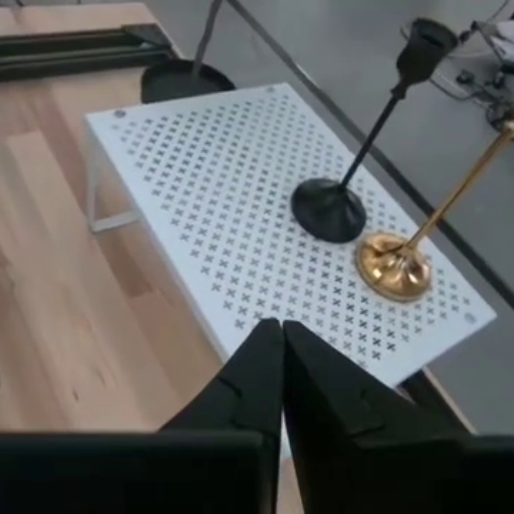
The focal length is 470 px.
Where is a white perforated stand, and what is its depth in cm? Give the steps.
Position in the image: (213, 154)
Edge pixels: (143, 106), (400, 381)
Apparent size = √((400 − 143)² + (381 − 106)²) = 376 px
True size ≈ 32.2 cm
Distance from the camera = focal length × true size ÷ apparent size = 470 × 32.2 ÷ 376 = 40.3 cm
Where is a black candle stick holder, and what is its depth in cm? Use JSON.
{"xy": [327, 207], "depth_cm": 38.6}
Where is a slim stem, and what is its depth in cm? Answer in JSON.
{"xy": [501, 140], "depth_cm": 28.0}
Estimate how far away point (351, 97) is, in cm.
249.1
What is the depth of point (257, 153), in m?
0.434
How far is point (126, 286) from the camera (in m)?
0.497
